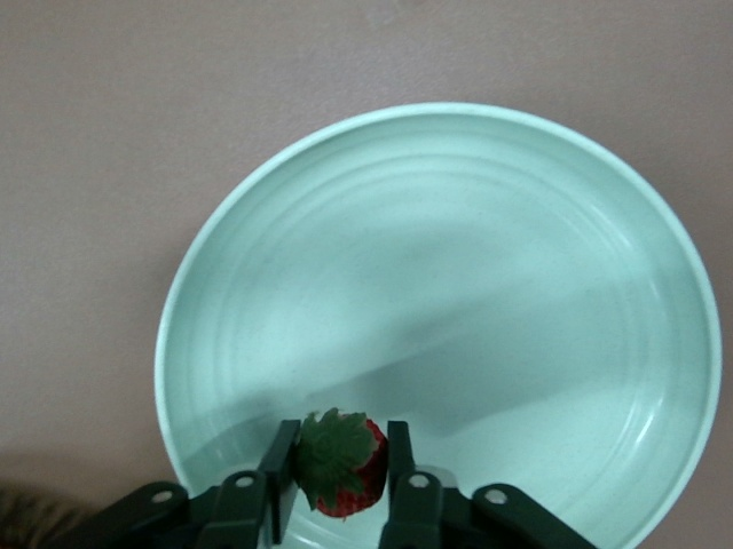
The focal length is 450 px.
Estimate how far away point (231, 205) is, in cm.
14.3
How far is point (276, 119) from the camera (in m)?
0.16
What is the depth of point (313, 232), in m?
0.16
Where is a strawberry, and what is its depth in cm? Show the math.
Pixel: (340, 461)
Edges: (330, 515), (349, 413)
Size in pixels = √((349 − 330)² + (515 − 413)²) = 104 px
Actual size ≈ 3.0 cm
Distance from the camera = focal length × actual size ÷ size in pixels = 450 × 3.0 ÷ 104 = 13.0 cm
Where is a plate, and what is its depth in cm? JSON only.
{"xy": [481, 230], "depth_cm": 16.2}
